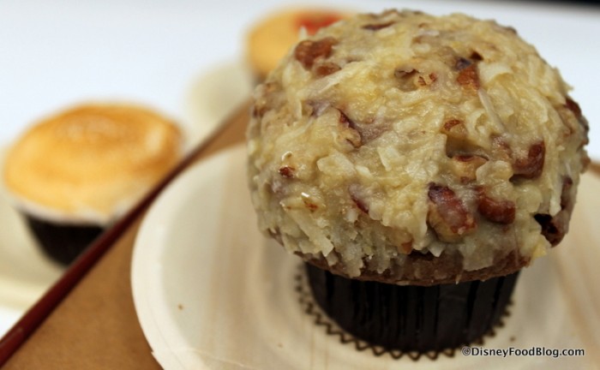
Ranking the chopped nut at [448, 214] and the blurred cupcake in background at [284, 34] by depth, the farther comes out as the blurred cupcake in background.
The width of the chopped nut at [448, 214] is one centimetre.
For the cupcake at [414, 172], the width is nine centimetres.
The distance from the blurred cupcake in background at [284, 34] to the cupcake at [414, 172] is twenty-eight centimetres.
